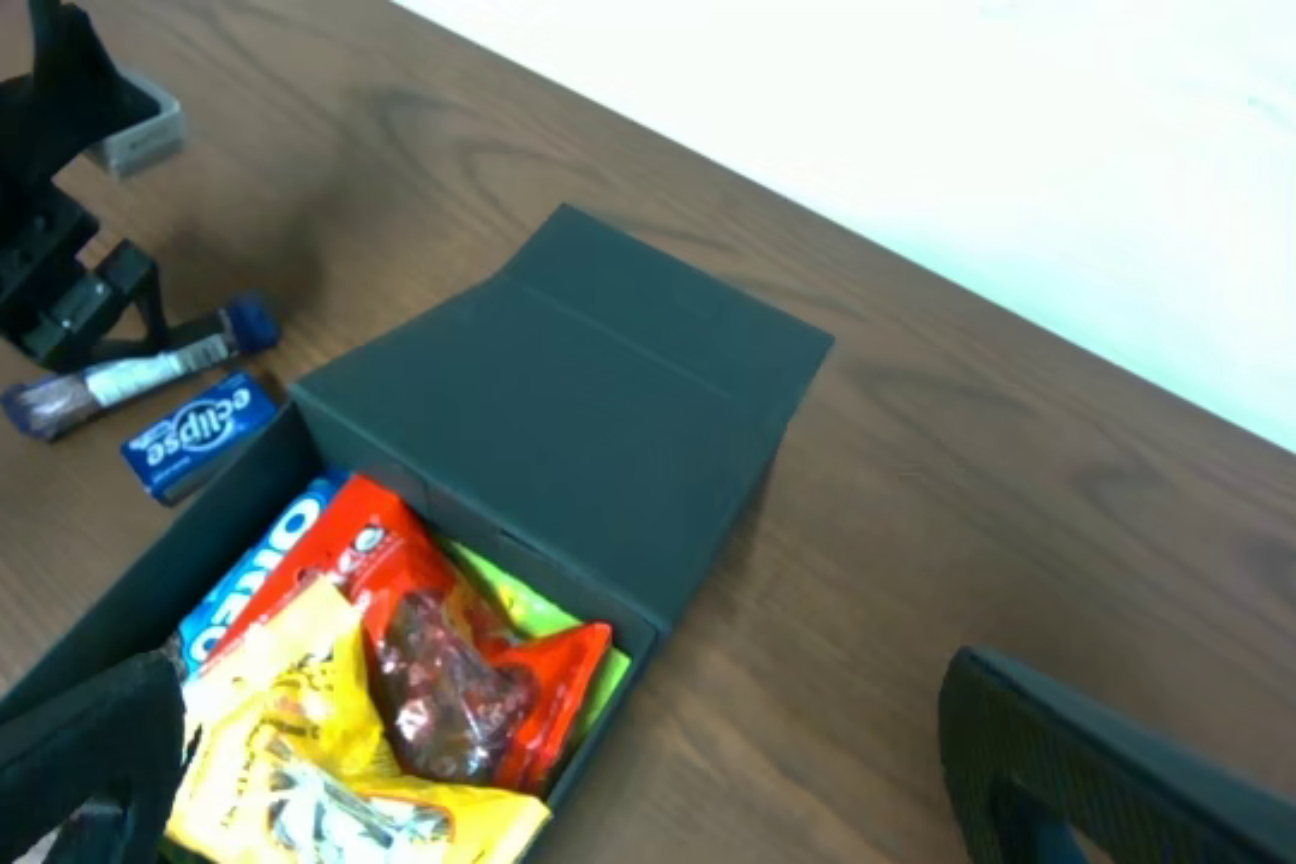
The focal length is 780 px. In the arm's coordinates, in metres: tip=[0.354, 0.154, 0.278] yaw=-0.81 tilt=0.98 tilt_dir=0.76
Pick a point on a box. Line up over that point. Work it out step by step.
Box: at (570, 406)
Spot straight below the gripper: (541, 840)
Gap right in the picture ≈ 0.011 m
Gap up in the picture ≈ 0.208 m
Picture right, in the arm's axes = (cos(yaw), sin(yaw)) = (cos(-0.81), sin(-0.81)) = (0.689, -0.724)
Picture up, in the arm's axes = (-sin(yaw), cos(yaw)) = (0.724, 0.689)
Move = gap right × picture right + gap up × picture up = 0.011 × (0.689, -0.724) + 0.208 × (0.724, 0.689) = (0.158, 0.135) m
New position = tip + move = (0.354, 0.154) + (0.158, 0.135) = (0.512, 0.289) m
Length of the move = √(0.158² + 0.135²) = 0.208 m
Lined up to begin with (within 0.02 m)? 0.208 ≥ 0.02, so no
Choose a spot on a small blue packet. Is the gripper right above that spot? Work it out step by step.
Small blue packet: at (176, 454)
Spot straight below the gripper: (541, 840)
Gap right in the picture ≈ -0.194 m
Gap up in the picture ≈ 0.179 m
Picture right, in the arm's axes = (cos(yaw), sin(yaw)) = (cos(-0.81), sin(-0.81)) = (0.689, -0.724)
Picture up, in the arm's axes = (-sin(yaw), cos(yaw)) = (0.724, 0.689)
Move = gap right × picture right + gap up × picture up = -0.194 × (0.689, -0.724) + 0.179 × (0.724, 0.689) = (-0.004, 0.264) m
New position = tip + move = (0.354, 0.154) + (-0.004, 0.264) = (0.350, 0.418) m
Length of the move = √((-0.004)² + 0.264²) = 0.264 m
Lined up (within 0.02 m)? 0.264 ≥ 0.02, so no
